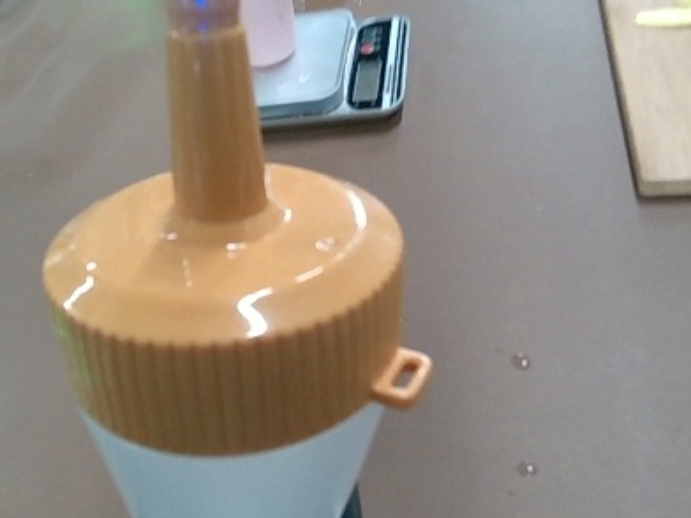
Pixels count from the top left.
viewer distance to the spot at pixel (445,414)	0.416 metres.
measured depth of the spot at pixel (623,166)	0.518 metres.
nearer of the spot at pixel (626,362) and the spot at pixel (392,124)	The spot at pixel (626,362).
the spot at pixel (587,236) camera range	0.483 metres.
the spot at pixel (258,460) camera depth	0.089 metres.
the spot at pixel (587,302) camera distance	0.449 metres.
